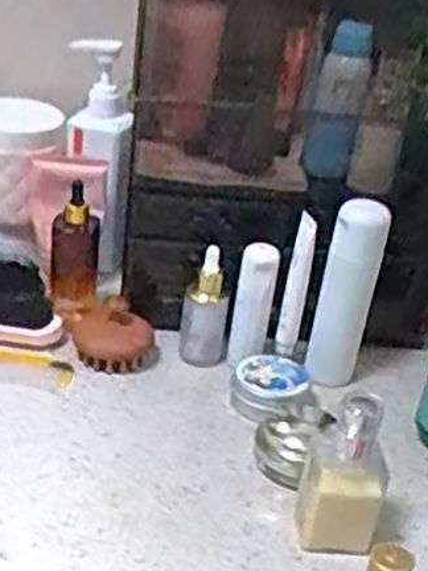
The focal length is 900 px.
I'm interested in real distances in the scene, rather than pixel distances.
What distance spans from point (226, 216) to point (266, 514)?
0.927 feet

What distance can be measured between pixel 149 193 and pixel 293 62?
215 mm

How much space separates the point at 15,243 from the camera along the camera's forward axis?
92.9 centimetres

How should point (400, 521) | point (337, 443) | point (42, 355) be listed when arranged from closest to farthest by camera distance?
point (337, 443) → point (400, 521) → point (42, 355)

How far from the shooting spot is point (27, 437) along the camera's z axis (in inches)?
28.14

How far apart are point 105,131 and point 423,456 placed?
438mm

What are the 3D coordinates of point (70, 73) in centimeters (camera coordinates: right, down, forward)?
(-15.1, -22.0, 95.7)

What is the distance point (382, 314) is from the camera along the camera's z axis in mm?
981

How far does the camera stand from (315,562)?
62.8 centimetres

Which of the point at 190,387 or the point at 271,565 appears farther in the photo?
the point at 190,387

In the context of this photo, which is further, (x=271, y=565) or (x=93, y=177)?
(x=93, y=177)

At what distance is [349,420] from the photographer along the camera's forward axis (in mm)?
608

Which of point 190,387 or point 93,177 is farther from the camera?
point 93,177

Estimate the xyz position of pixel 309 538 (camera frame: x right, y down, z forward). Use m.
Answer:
(0.069, 0.181, 0.637)

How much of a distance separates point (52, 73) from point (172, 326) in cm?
29.9

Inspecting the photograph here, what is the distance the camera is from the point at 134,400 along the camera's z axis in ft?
2.60

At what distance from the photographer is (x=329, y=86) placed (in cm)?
88.8

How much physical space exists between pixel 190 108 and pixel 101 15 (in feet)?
0.47

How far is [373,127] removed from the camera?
84.4 cm

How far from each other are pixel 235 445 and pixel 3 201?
36.9 centimetres

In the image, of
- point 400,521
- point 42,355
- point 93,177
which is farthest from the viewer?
point 93,177

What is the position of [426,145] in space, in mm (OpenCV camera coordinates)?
(204, -133, 923)

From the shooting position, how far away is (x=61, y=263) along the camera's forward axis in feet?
2.88
